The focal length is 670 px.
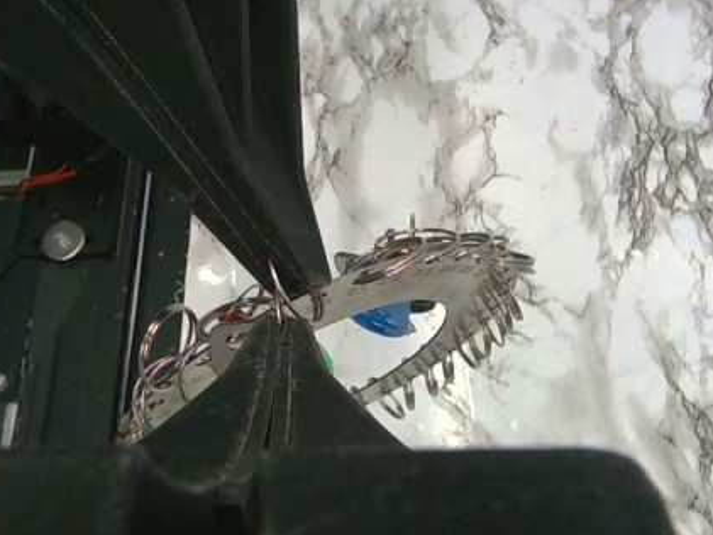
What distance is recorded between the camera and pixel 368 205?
45.4 centimetres

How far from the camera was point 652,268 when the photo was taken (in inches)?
16.95

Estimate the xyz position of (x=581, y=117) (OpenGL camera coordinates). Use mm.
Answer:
(159, 106, -478)

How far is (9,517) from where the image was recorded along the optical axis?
31 mm

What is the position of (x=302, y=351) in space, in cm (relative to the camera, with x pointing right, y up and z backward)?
(-1.0, -1.5, -12.0)

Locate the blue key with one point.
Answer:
(386,319)

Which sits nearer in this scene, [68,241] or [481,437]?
[481,437]

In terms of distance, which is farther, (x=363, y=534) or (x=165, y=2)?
(x=165, y=2)

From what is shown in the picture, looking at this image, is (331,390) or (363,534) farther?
(331,390)

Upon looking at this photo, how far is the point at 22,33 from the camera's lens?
11.4cm

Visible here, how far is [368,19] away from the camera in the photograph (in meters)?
0.521

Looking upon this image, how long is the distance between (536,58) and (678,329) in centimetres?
22.0

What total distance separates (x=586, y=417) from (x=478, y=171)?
0.570 ft

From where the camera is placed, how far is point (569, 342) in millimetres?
412

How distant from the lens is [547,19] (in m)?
0.515

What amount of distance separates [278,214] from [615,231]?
352mm

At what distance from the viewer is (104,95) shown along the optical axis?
12.3 centimetres
